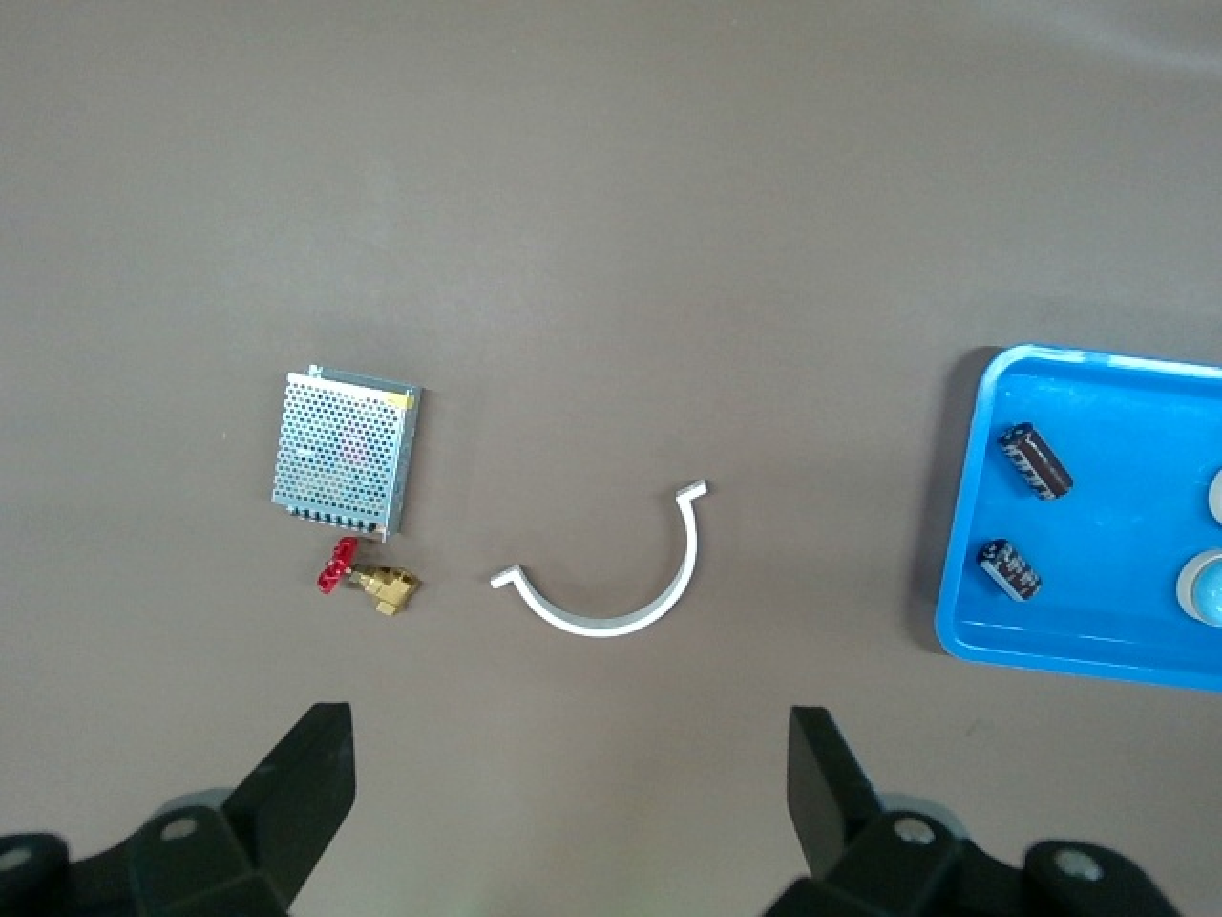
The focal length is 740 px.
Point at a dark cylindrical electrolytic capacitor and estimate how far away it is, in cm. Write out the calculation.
Pixel: (1024, 447)
Edge pixels: (1011, 428), (1061, 495)
Size in pixels = √((1061 - 1011)² + (495 - 428)²) = 84 px
True size ≈ 6.7 cm
Distance = focal length · true size / size in pixels = 740 · 6.7 / 84 = 59.0 cm
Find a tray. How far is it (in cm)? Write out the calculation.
Pixel: (1131, 425)
Edge pixels: (1075, 674), (1114, 353)
Size in pixels = √((1114 - 1075)² + (674 - 353)²) = 323 px
True size ≈ 26.3 cm
Distance = focal length · true size / size in pixels = 740 · 26.3 / 323 = 60.3 cm
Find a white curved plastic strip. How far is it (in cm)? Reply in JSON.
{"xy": [562, 619], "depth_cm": 63.1}
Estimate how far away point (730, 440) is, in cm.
62.3
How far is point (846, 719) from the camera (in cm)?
65.4
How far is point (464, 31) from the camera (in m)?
0.586
